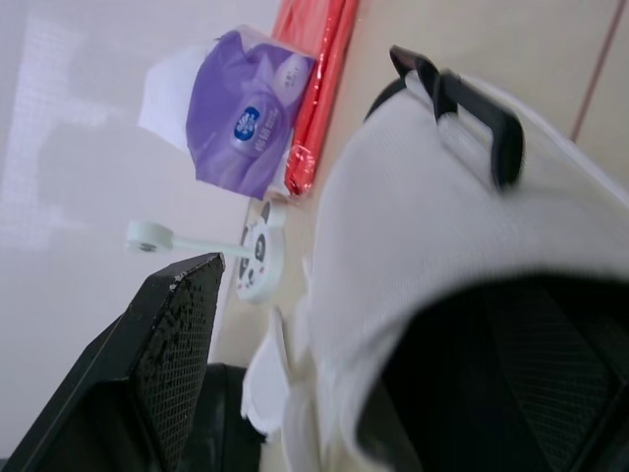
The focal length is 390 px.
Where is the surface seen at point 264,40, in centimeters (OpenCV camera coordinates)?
(-4.6, -17.9, 35.0)

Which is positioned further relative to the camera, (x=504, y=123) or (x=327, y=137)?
(x=327, y=137)

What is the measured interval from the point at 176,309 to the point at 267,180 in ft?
1.132

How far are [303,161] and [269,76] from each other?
85mm

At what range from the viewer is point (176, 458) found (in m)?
0.068

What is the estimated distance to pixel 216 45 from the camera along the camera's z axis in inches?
13.78

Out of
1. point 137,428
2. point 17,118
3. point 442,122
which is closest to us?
point 137,428

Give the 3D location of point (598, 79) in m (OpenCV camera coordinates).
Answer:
(0.092, -0.051, 0.124)

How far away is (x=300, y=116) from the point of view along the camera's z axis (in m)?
0.373

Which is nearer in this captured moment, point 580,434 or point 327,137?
point 580,434

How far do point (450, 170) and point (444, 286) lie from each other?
0.030 meters

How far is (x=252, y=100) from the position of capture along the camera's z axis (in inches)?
14.31

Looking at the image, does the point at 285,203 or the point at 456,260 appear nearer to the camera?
the point at 456,260

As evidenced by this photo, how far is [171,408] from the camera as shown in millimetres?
67

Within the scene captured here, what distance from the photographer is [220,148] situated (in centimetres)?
38.3

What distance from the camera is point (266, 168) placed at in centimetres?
39.8

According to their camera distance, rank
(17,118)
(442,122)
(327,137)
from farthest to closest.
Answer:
(17,118)
(327,137)
(442,122)

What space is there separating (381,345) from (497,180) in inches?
1.66

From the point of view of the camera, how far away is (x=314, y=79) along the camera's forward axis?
0.360 meters

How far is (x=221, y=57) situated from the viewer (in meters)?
0.350

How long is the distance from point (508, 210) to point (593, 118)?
3.06 inches

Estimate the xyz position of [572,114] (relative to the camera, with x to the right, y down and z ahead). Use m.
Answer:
(0.087, -0.041, 0.129)
